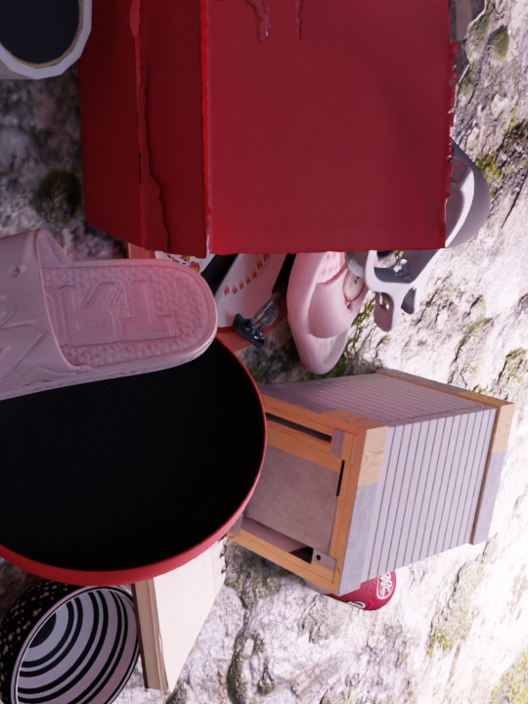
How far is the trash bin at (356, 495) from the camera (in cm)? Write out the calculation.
Edge pixels: (231, 529), (489, 529)
Physical size ~ 24.4 cm
Apparent size = 489 - 231 = 258 px
Focal length ~ 900 px
Distance = focal length * physical size / apparent size = 900 * 24.4 / 258 = 85.1 cm
